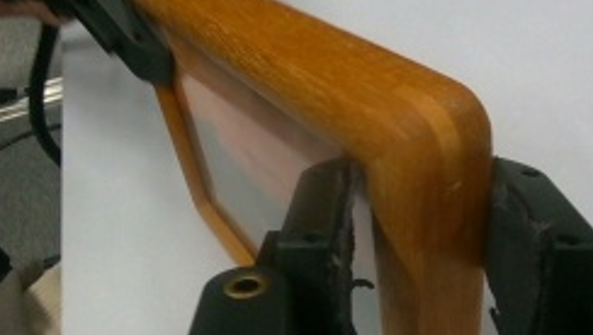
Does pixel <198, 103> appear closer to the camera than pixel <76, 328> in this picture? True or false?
True
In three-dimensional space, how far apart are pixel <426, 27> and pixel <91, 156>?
About 21.1 cm
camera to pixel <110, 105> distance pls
About 33.6 cm
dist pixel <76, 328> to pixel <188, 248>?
About 5.9 cm
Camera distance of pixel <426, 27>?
About 32.2 cm
